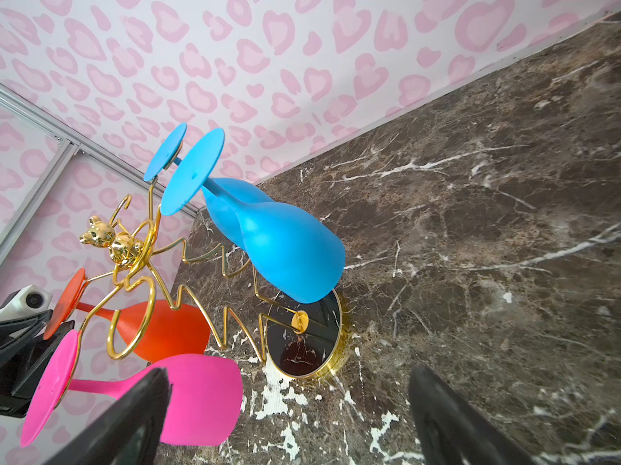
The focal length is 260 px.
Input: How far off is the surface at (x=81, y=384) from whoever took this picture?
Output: roughly 19.3cm
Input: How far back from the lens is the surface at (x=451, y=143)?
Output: roughly 43.5cm
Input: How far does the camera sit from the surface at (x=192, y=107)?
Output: roughly 59.1cm
